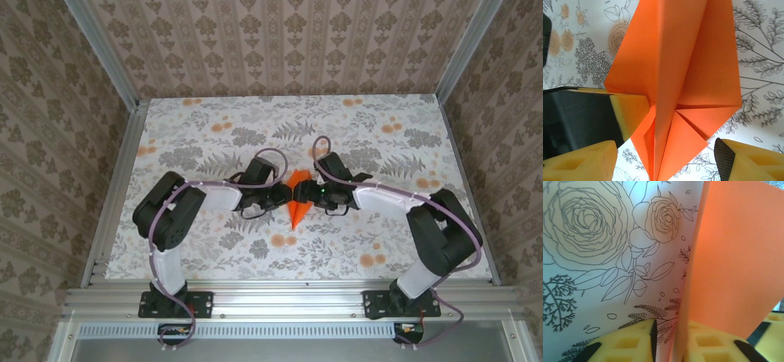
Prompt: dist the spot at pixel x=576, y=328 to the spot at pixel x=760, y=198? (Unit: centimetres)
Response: Around 13.0 cm

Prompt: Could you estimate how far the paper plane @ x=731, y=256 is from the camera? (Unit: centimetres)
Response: Around 10.6 cm

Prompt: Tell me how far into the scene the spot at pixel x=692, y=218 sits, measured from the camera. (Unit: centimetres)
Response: Around 10.4 cm

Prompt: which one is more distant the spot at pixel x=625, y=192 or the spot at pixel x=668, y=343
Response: The spot at pixel x=668, y=343

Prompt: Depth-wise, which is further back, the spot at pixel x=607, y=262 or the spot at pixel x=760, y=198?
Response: The spot at pixel x=760, y=198

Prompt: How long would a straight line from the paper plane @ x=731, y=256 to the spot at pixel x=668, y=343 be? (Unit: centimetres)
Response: Around 7.9 cm

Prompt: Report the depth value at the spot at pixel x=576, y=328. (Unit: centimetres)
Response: Around 6.4 cm

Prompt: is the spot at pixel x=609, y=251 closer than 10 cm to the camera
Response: Yes

